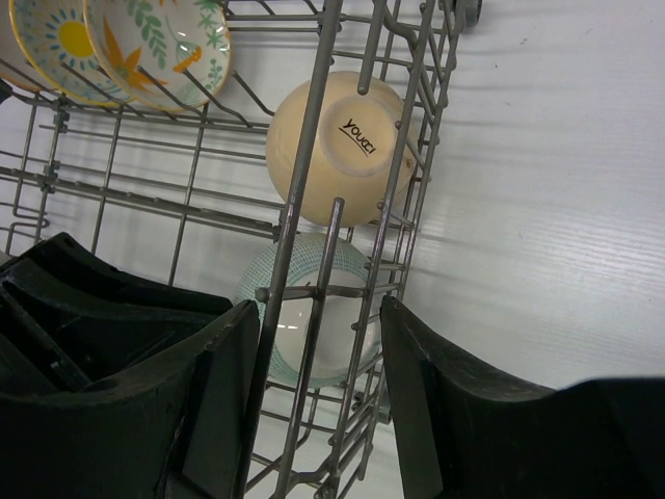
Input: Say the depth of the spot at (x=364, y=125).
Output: The camera is 0.245 meters from the spot at (x=364, y=125).
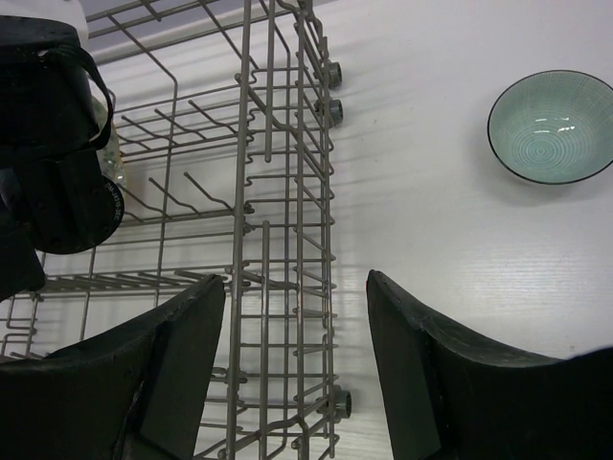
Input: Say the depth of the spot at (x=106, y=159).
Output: The camera is 0.450 meters from the spot at (x=106, y=159).
